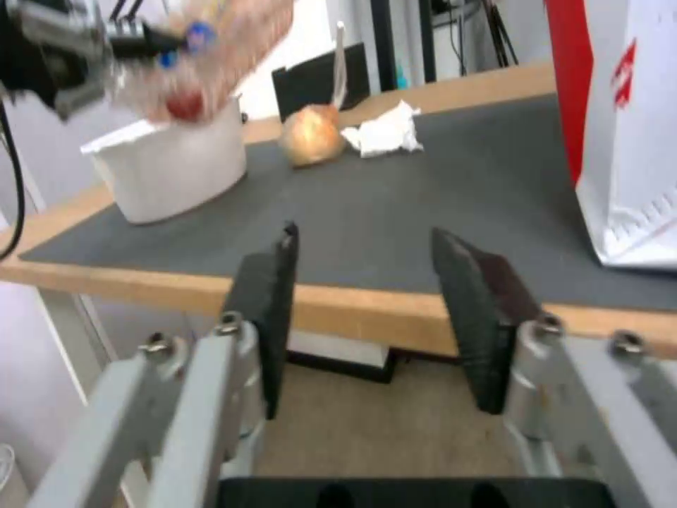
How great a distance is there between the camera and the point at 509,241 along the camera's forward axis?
24.1cm

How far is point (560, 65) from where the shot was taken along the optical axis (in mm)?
218

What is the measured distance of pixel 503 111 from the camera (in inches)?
18.62

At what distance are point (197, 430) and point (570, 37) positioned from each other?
0.245m

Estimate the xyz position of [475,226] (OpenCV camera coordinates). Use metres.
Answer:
(0.105, -0.016, 0.268)

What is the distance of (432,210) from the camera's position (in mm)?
307

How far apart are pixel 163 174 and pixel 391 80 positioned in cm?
72.8

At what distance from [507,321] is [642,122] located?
0.505 ft

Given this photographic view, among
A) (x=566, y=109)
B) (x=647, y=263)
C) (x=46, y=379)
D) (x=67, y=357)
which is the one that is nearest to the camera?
(x=647, y=263)

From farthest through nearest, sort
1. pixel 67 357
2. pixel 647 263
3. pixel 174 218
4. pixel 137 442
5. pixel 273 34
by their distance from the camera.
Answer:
pixel 67 357 > pixel 174 218 > pixel 273 34 > pixel 647 263 > pixel 137 442

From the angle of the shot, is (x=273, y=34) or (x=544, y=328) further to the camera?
(x=273, y=34)

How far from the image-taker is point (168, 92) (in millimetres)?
281

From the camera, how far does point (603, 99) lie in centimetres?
18.4

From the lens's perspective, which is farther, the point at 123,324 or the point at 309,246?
the point at 123,324

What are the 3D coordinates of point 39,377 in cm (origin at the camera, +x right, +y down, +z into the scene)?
(-87.7, 27.2, 100.0)

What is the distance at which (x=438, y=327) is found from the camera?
20.7 centimetres

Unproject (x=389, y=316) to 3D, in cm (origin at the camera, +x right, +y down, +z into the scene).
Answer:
(3.2, 3.0, 22.2)

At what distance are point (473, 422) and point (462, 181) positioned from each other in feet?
2.894

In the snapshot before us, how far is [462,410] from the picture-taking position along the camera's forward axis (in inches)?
42.69

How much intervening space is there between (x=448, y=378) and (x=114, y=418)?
122.6 cm

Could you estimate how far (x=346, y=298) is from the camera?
0.242 meters

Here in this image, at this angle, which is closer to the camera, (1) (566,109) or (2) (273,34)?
(1) (566,109)

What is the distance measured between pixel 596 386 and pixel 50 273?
23.33 inches
